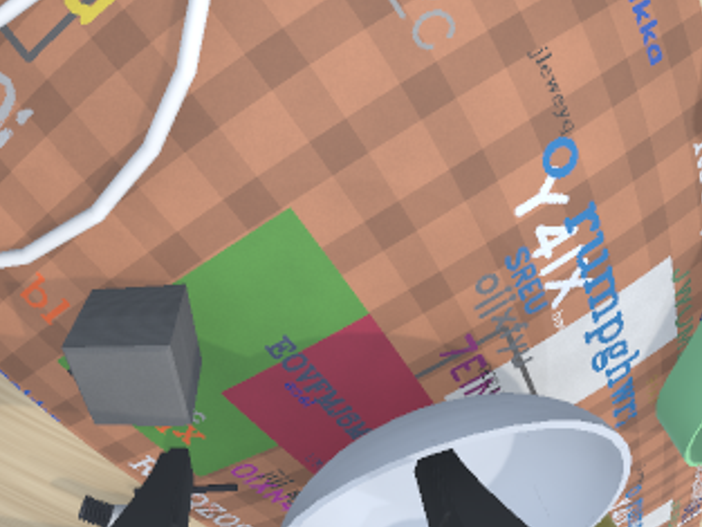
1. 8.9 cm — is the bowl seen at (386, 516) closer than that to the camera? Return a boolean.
False
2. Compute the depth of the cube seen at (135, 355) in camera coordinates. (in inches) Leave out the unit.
3.9
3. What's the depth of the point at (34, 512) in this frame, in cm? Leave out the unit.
17.5
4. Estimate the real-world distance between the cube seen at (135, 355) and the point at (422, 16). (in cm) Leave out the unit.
9.9
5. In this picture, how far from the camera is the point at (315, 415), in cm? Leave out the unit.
15.5
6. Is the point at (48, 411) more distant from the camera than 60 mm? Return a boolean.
True
